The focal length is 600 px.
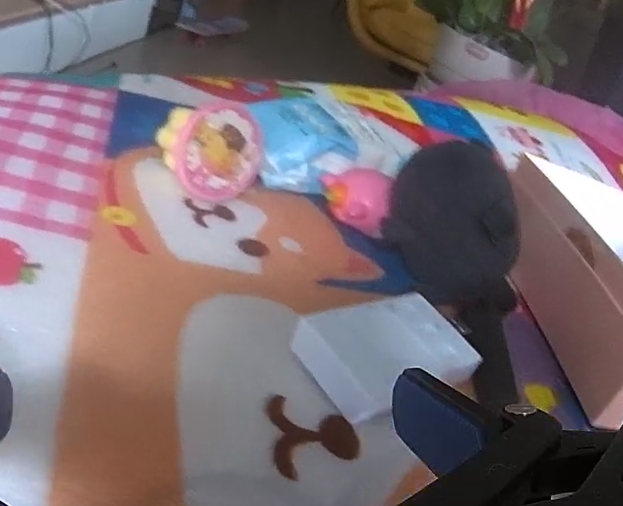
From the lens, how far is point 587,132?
860 mm

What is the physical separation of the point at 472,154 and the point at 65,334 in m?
0.211

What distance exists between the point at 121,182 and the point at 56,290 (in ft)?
0.334

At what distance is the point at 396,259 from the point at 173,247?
0.441 feet

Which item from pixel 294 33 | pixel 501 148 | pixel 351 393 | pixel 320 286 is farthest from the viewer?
pixel 294 33

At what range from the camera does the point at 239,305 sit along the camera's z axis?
0.258m

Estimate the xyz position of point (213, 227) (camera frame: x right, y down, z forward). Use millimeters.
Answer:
(-50, -13, 304)

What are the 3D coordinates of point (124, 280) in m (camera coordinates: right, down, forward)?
(-0.078, 0.012, 0.242)

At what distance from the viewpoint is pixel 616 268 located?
0.935 ft

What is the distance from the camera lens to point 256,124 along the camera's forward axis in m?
0.326

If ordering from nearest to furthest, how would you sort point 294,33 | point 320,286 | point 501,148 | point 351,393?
1. point 351,393
2. point 320,286
3. point 501,148
4. point 294,33

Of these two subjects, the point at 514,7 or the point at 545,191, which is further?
the point at 514,7

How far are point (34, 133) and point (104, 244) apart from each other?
0.103 meters

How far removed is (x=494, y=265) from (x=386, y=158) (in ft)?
0.351

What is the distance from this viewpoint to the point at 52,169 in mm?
287

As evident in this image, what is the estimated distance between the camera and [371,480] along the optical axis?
201mm

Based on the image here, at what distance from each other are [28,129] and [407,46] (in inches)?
65.56

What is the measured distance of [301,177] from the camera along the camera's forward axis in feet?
1.163

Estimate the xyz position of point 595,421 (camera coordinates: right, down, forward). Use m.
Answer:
(0.146, 0.084, 0.269)

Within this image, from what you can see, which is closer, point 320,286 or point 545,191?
point 320,286

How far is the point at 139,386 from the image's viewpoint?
19.9 centimetres

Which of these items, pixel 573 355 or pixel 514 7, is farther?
pixel 514 7

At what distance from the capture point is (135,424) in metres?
0.184
